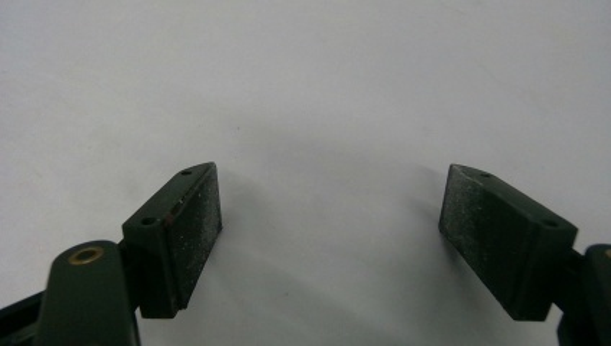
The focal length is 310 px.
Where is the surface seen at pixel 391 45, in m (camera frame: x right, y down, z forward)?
(0.047, -0.069, 0.168)

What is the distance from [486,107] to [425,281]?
9.3 cm

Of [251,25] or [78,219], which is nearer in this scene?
[78,219]

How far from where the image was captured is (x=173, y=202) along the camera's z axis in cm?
7.6

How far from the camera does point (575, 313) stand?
0.067 meters

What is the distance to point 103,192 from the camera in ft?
0.459

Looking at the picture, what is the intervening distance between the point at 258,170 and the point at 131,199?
58 mm

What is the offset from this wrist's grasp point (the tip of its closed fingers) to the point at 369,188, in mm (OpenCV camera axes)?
(21, -2, 32)

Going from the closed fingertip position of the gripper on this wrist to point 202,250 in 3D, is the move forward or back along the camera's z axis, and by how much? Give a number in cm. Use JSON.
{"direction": "back", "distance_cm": 2.1}

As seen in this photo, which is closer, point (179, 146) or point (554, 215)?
point (554, 215)

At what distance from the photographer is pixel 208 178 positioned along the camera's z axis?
9.5 centimetres

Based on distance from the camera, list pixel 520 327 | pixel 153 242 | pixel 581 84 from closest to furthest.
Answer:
1. pixel 153 242
2. pixel 520 327
3. pixel 581 84

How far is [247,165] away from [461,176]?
0.091 metres

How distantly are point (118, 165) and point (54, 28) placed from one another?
0.297 ft

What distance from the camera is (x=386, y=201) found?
0.467 ft

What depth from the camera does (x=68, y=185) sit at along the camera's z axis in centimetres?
14.1

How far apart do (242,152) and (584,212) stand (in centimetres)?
16.0

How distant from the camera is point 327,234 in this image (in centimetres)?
13.7

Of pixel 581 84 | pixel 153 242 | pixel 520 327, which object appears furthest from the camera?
pixel 581 84

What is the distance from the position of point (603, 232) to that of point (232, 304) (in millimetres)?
167

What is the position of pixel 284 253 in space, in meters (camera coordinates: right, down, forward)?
(-0.008, 0.034, 0.135)

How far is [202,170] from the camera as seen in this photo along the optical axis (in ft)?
0.310

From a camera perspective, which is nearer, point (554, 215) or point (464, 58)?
point (554, 215)

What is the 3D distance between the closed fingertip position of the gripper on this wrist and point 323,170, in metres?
0.035

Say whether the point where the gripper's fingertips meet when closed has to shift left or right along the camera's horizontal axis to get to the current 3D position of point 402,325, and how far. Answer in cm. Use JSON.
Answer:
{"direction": "right", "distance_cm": 3.1}

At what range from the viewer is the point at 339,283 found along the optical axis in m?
0.131

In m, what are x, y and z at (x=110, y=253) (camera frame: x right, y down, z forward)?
(-0.041, 0.017, 0.066)
